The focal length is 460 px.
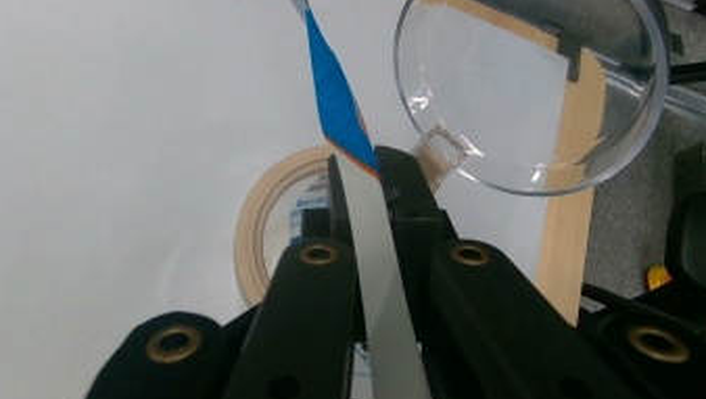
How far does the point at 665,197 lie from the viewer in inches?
46.72

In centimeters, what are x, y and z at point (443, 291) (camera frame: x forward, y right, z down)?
(7.3, 1.4, 1.5)

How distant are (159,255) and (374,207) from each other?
0.178m

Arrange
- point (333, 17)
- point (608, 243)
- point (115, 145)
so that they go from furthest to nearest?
point (608, 243)
point (333, 17)
point (115, 145)

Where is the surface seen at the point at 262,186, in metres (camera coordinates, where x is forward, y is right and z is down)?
(0.164, -0.033, -0.005)

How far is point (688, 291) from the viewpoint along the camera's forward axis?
36.7 centimetres

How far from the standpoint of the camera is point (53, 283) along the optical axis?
22.0cm

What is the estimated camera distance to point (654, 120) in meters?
0.120

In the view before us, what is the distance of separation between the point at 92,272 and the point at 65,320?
0.083ft

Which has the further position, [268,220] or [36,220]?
[36,220]

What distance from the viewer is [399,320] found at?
0.257ft

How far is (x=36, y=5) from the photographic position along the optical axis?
0.265 meters

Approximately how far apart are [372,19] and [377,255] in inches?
10.66

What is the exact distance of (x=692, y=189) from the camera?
1.209 m

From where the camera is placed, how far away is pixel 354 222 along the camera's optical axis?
9.3cm

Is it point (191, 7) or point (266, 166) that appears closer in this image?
point (266, 166)

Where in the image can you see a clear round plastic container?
(531, 61)

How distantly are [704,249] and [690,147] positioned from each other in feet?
3.710
